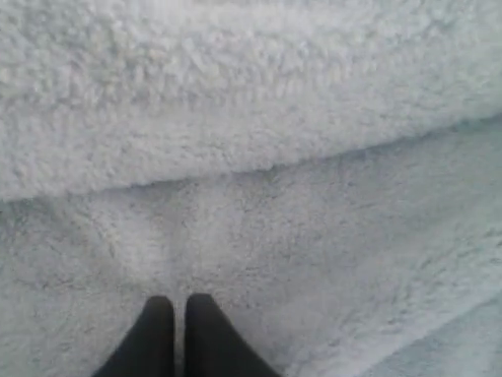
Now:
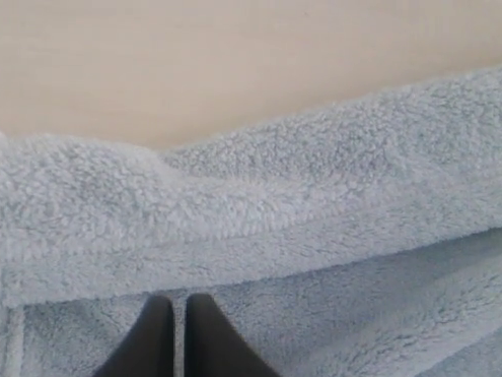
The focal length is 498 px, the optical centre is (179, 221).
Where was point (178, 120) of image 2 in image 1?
out of view
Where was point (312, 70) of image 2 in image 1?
out of view
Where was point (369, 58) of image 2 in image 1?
out of view
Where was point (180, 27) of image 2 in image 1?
out of view
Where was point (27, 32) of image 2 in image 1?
out of view
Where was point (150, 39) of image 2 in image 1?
out of view
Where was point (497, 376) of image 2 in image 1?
out of view
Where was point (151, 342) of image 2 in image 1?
on the gripper
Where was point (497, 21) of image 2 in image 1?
out of view
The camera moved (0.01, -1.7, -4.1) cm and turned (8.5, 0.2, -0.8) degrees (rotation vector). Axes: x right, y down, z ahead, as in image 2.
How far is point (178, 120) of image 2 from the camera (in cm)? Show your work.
Match in image 1: out of view, so can't triangulate
Depth ~ 18.5 cm
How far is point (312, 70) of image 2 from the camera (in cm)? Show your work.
Match in image 1: out of view, so can't triangulate
Depth ~ 18.7 cm
